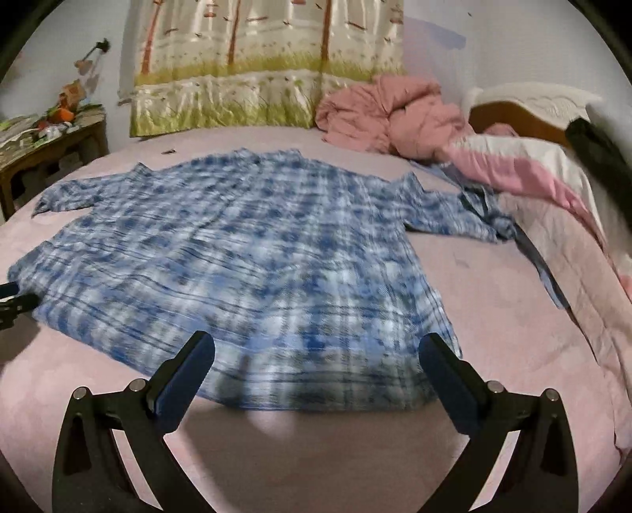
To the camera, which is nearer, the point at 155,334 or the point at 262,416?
the point at 262,416

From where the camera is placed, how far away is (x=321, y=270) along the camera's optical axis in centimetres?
23.9

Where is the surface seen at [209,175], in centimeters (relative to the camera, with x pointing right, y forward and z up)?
(-23.9, 49.1, 20.3)

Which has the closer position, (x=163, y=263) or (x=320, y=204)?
(x=163, y=263)

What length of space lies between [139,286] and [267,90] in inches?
49.73

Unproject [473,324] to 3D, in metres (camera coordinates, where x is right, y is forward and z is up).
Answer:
(0.157, 0.200, -0.060)

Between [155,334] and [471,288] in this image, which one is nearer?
[155,334]

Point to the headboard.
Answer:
(514, 115)

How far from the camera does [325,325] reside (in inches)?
7.18

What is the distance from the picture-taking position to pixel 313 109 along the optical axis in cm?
107.2

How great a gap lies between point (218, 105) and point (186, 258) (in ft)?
4.231

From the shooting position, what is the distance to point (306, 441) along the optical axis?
11.5 cm

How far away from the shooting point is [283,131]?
1.001 metres

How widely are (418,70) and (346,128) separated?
666 mm

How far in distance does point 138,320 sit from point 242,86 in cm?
135.2

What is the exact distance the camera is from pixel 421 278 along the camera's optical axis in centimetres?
24.0

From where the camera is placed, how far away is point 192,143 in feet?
2.670

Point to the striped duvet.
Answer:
(533, 178)

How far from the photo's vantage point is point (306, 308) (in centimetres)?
19.6
